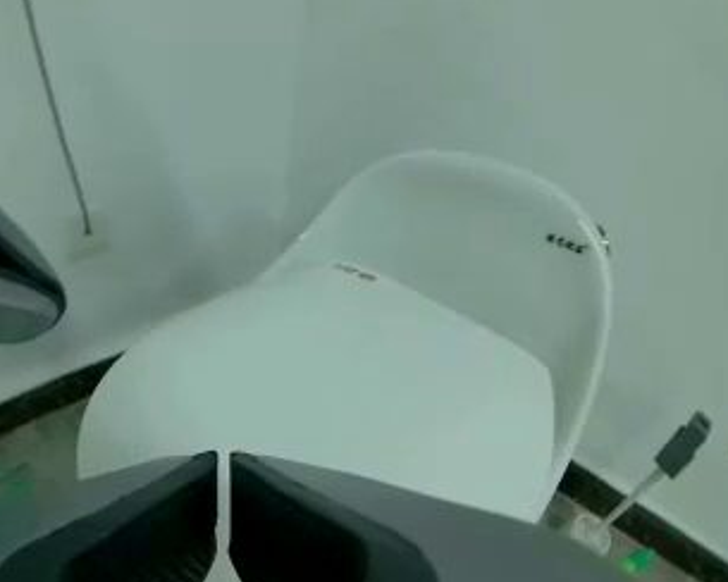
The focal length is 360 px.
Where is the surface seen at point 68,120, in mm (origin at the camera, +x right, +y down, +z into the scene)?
(-446, -283, 405)

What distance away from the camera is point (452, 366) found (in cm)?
37.3

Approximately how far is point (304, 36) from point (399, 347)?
32.25 inches

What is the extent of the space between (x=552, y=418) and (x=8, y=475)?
83.0cm

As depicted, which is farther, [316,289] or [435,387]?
[316,289]

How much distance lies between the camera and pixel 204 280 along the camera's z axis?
83.7cm

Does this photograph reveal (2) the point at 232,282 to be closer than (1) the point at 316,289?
No

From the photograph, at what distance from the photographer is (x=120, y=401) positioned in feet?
0.774

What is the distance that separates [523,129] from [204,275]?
0.773 meters

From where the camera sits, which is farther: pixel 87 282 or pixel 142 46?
pixel 87 282

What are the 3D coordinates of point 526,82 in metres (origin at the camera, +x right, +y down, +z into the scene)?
(0.332, -0.384, 0.659)

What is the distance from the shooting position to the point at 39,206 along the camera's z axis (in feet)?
1.356

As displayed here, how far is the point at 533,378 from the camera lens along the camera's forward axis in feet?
1.269

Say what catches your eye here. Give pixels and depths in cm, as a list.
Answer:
- lid (347,375): 33.1 cm

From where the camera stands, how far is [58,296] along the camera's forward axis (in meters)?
0.110

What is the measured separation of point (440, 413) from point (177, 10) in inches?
29.40

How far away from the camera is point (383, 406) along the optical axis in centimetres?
31.0

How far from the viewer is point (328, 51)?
2.598ft
